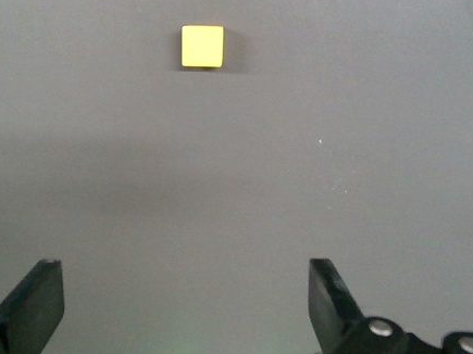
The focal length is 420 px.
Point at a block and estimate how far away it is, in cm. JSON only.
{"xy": [202, 46], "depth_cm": 52.8}
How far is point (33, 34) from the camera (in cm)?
58.8
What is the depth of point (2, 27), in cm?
58.9
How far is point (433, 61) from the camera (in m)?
0.560
